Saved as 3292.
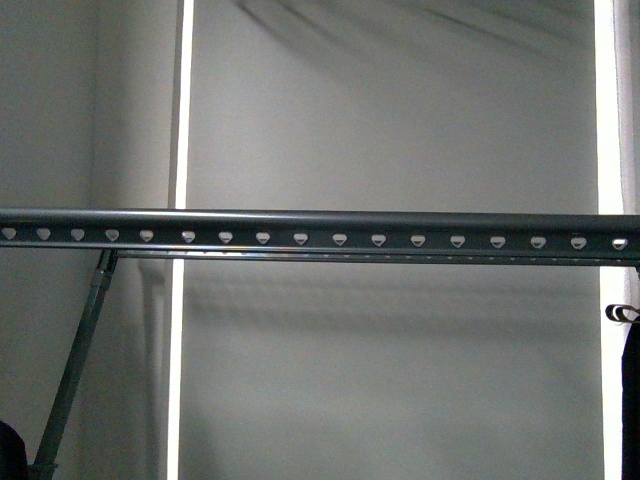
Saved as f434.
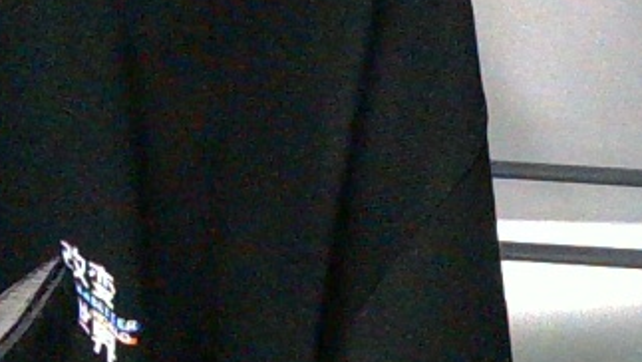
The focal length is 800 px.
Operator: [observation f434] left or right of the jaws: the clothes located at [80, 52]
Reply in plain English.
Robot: For alignment with the clothes located at [80, 52], the direction of travel is left.
